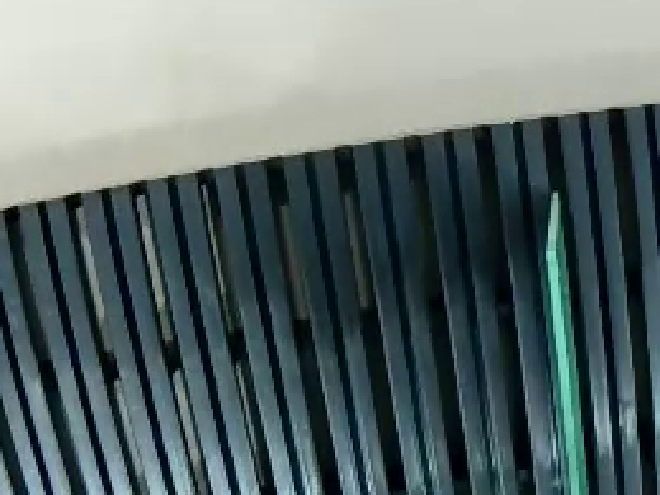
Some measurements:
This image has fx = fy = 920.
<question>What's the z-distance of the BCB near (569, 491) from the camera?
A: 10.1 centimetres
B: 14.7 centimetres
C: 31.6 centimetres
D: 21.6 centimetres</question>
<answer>D</answer>
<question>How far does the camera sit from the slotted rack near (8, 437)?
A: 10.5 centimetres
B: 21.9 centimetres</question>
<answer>B</answer>
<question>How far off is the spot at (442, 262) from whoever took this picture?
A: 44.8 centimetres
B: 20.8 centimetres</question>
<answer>B</answer>
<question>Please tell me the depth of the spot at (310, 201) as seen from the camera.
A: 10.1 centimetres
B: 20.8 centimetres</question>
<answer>B</answer>
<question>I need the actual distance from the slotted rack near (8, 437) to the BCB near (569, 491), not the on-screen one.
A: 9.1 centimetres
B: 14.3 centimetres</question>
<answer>B</answer>
